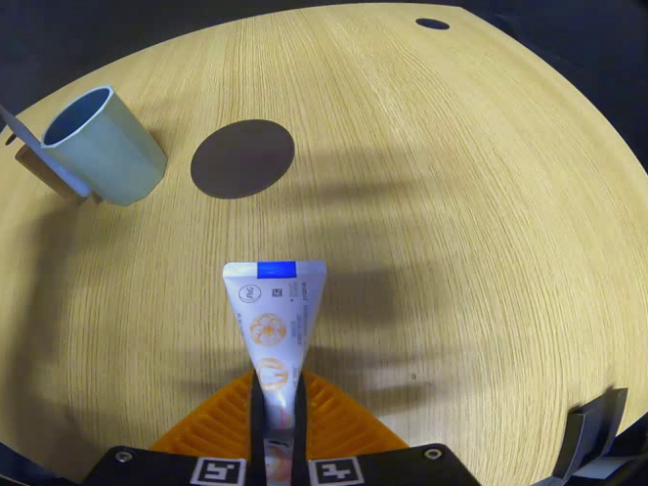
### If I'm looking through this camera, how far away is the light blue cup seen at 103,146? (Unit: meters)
It's about 0.175 m away.

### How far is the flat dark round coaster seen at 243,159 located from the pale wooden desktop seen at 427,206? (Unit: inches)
My estimate is 5.5 in.

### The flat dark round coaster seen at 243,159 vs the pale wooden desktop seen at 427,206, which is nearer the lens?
Going with the pale wooden desktop.

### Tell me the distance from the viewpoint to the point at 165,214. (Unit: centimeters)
Somewhere near 22.1 cm.

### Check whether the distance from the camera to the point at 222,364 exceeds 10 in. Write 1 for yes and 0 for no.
0

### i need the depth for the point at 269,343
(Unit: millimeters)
Its depth is about 114 mm.

